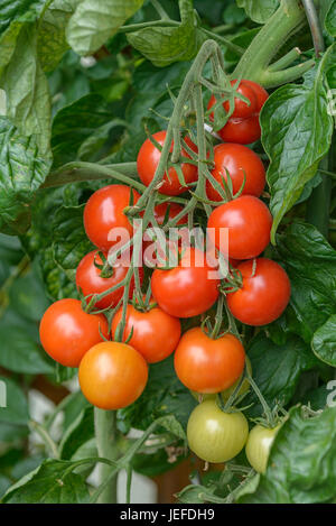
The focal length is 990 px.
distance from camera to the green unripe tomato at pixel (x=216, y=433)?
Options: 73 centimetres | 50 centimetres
50 centimetres

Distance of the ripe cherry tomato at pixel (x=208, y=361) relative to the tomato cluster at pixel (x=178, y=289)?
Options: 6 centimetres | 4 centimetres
4 centimetres

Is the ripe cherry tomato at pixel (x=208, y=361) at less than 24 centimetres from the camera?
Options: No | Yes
No

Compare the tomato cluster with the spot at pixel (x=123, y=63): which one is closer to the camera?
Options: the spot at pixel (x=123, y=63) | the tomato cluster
the tomato cluster

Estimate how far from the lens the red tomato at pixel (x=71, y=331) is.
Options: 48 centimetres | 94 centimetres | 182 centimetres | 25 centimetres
48 centimetres

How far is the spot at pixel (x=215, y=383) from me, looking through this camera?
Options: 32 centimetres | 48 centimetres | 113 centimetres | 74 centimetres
48 centimetres

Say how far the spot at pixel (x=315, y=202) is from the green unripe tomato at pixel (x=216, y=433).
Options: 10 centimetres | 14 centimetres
14 centimetres

